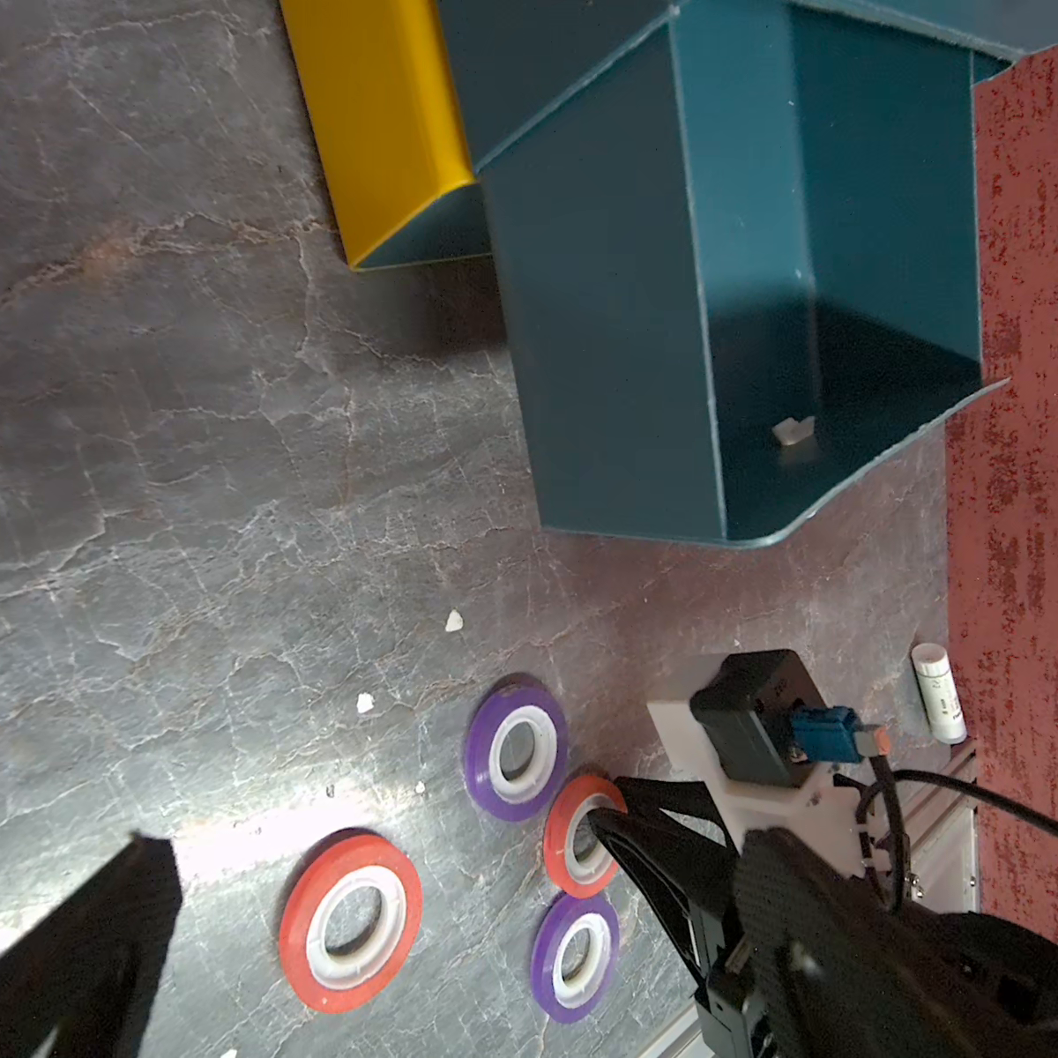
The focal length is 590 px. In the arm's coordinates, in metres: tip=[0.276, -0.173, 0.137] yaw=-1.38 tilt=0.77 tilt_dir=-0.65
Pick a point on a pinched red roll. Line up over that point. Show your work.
Pinched red roll: at (561, 847)
Going straight down, the gripper lands at: (236, 692)
Offset right in the image ≈ 0.143 m
Offset up in the image ≈ -0.086 m
Image right, in the arm's axes = (cos(yaw), sin(yaw)) = (cos(-1.38), sin(-1.38)) = (0.190, -0.982)
Image up, in the arm's axes = (-sin(yaw), cos(yaw)) = (0.982, 0.190)
Move = offset right × image right + offset up × image up = 0.143 × (0.190, -0.982) + (-0.086) × (0.982, 0.190) = (-0.057, -0.157) m
New position = tip + move = (0.276, -0.173) + (-0.057, -0.157) = (0.219, -0.330) m
Distance to move = √((-0.057)² + (-0.157)²) = 0.167 m
Lined up before the move (within 0.02 m)? 0.167 ≥ 0.02, so no
